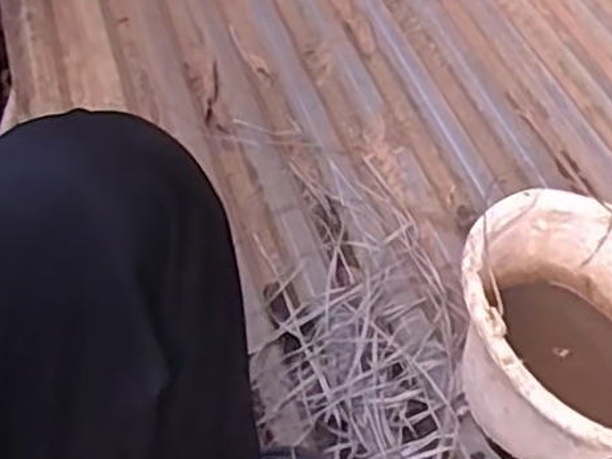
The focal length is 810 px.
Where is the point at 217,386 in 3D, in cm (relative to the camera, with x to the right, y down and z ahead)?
(-4.8, 8.4, 44.6)

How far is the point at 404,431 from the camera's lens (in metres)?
0.80

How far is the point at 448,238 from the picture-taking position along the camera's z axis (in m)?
0.95

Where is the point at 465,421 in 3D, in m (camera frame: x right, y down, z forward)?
(0.153, 0.183, 0.807)

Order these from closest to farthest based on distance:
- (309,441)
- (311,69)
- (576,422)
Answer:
(576,422) → (309,441) → (311,69)

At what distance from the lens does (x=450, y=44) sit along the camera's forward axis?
1153 mm

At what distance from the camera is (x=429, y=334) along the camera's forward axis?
0.85 metres

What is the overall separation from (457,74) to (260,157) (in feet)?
1.02

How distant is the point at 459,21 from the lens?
1182 millimetres

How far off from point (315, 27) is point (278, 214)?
341mm

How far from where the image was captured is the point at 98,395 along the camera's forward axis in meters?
0.37

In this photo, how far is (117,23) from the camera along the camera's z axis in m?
1.13

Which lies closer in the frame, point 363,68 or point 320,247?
point 320,247

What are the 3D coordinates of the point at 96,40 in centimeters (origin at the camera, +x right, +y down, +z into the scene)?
(-29.2, -26.3, 111.1)

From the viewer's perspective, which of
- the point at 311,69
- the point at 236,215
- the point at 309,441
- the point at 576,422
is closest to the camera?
the point at 576,422

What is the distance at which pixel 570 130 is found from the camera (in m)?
1.06

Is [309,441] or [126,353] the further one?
[309,441]

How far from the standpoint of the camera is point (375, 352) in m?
0.83

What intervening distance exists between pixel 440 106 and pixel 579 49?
0.26 meters

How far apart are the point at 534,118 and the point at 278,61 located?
35.7 cm

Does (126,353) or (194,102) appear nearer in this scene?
(126,353)

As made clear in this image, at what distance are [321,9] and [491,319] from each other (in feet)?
2.13

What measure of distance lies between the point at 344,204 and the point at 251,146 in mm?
149
